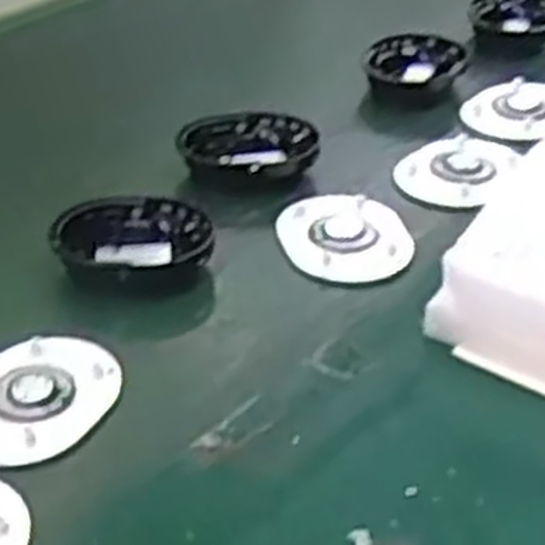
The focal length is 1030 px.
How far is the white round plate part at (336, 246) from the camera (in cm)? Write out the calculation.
Edge pixels: (277, 240), (414, 240)
Real span ~ 8.0 cm
Span in pixels = 414 - 277 = 137 px
Depth = focal length * real span / span in pixels = 1030 * 8.0 / 137 = 60.1 cm
